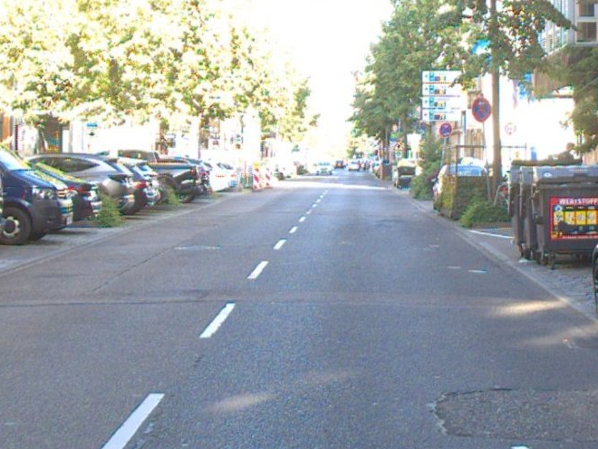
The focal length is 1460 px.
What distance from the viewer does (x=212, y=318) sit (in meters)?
14.6

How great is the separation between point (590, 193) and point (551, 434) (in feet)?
42.5

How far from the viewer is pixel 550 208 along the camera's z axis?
21152mm

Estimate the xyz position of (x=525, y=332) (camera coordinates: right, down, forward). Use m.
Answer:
(2.14, 0.97, 13.81)

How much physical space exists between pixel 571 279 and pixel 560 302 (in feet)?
8.45

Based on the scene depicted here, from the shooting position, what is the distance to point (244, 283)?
720 inches

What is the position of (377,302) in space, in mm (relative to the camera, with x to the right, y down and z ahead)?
(874, 826, 16320)

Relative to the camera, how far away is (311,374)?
10.9m

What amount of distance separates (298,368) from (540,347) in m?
2.60

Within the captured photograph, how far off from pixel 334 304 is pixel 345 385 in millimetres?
5628

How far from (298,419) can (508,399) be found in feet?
5.19

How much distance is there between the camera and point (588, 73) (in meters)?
41.0

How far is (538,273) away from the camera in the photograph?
67.3 feet

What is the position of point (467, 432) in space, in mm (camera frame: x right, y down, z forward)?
(993, 1167, 8664)

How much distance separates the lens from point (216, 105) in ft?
241

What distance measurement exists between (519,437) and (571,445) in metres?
0.36

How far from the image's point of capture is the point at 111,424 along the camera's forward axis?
8.86 metres

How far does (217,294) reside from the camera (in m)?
17.4
